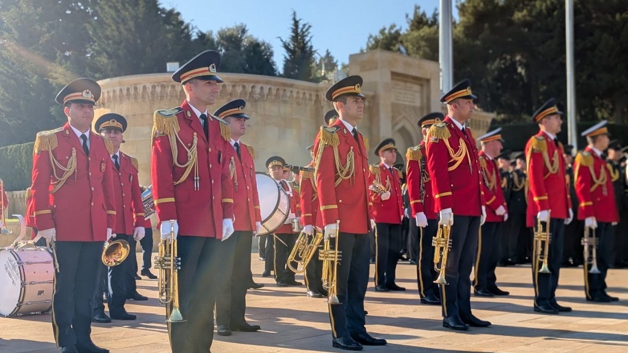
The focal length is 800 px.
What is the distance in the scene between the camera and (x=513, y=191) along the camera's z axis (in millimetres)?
16219

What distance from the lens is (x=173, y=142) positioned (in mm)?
5477

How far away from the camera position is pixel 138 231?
25.9 feet

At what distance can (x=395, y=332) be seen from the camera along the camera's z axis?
7441mm

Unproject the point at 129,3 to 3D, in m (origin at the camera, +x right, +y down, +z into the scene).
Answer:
(-10.08, -9.47, 43.62)

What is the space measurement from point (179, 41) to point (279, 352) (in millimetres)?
39379

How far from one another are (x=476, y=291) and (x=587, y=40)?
3517 centimetres

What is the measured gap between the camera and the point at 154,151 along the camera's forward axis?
5496 mm

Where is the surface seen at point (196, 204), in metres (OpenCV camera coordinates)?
(-0.80, 0.19, 5.44)

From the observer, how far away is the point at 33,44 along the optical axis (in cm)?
4478

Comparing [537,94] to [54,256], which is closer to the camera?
[54,256]

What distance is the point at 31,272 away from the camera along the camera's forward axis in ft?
27.4

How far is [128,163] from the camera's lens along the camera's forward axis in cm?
905

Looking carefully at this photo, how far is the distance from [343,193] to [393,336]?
4.71ft

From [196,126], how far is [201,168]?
0.32 meters

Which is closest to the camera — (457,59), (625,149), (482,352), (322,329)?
(482,352)

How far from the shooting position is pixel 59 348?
6.66 metres

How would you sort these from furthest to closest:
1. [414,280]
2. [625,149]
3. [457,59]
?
[457,59], [625,149], [414,280]

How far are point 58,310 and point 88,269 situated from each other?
0.41 meters

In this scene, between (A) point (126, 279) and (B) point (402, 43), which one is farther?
(B) point (402, 43)

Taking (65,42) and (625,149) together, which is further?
(65,42)

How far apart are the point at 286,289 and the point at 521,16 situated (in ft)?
121

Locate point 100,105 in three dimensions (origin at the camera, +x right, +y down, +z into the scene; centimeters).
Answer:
(-670, -224, 2512)
